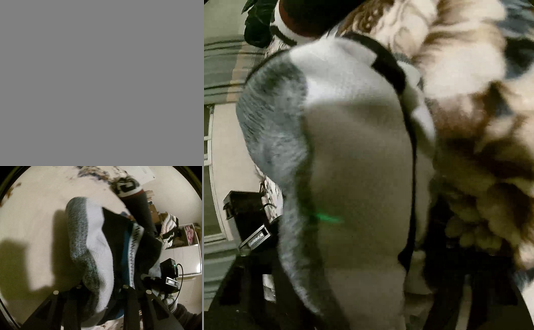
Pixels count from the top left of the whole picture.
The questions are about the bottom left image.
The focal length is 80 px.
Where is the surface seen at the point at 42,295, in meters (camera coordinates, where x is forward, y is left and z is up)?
(0.077, 0.091, -0.066)

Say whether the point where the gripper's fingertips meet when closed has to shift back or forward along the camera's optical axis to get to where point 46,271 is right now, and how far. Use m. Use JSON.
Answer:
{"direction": "back", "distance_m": 0.042}

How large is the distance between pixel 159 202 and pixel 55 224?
7.679 ft

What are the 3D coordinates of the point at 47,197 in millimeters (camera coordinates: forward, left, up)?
(79, 89, 88)

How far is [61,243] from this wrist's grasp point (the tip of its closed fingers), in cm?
8.0

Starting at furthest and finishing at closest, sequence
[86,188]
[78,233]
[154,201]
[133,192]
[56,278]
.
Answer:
[154,201]
[133,192]
[86,188]
[56,278]
[78,233]

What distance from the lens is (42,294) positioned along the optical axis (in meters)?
0.077

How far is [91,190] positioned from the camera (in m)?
0.146

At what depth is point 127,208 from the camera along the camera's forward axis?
263mm

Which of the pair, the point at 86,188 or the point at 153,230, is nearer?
the point at 86,188

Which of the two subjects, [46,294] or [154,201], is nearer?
[46,294]

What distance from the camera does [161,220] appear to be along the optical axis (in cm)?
151.4

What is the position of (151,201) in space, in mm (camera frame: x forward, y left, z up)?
(1145, -1061, 1079)

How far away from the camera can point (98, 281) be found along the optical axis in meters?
0.069

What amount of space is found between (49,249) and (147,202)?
36.3cm

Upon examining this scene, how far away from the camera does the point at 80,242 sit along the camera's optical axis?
0.072 m

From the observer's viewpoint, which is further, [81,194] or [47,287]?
[81,194]

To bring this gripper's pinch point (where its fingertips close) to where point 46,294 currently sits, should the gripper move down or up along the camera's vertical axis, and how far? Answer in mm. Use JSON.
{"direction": "down", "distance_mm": 30}

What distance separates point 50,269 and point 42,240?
0.141 ft

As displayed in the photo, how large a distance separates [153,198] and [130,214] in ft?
6.357

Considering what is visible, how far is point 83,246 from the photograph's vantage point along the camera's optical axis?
0.072 m

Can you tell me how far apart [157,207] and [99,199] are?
2.324 m

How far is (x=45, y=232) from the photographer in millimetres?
84

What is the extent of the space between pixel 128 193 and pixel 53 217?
25.7 centimetres

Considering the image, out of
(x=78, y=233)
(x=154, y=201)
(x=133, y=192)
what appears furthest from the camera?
(x=154, y=201)

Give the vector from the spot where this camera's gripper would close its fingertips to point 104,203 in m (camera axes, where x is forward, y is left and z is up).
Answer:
(0.044, -0.008, 0.162)

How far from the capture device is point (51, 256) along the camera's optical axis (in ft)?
0.310
